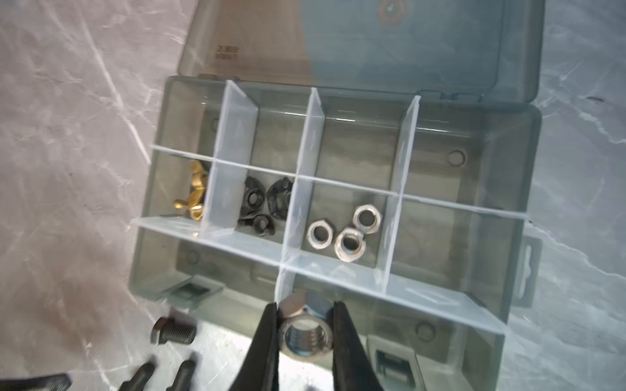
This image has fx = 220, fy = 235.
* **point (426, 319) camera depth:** 7 in
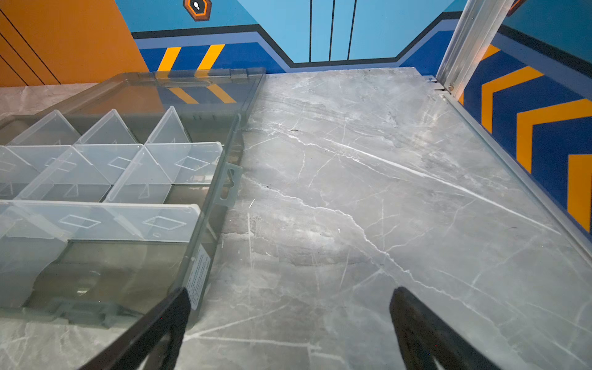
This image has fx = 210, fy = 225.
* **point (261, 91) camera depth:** 15 in
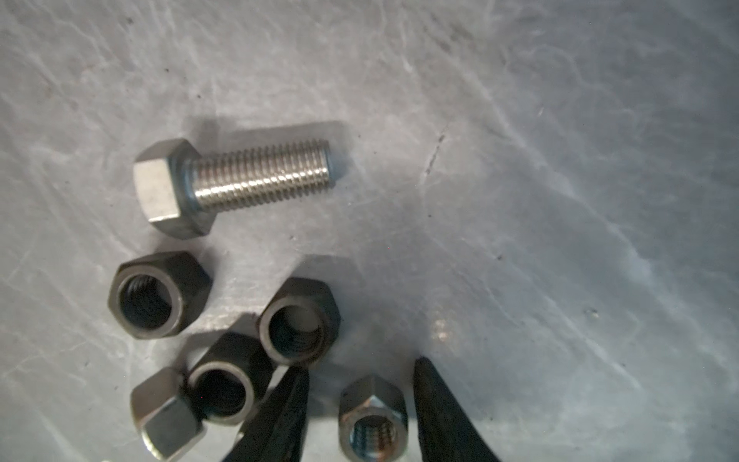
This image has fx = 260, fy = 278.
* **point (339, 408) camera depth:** 4 in
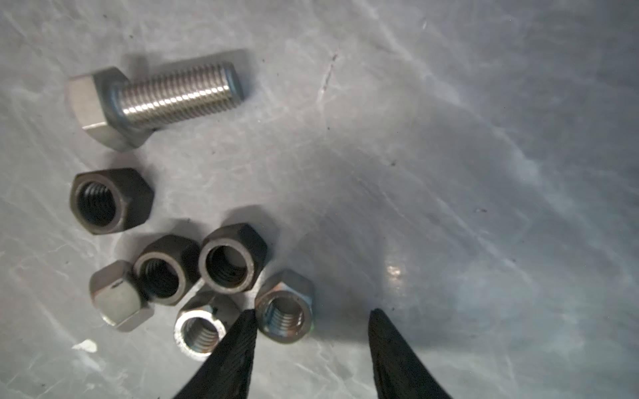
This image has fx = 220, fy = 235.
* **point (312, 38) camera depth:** 3 in
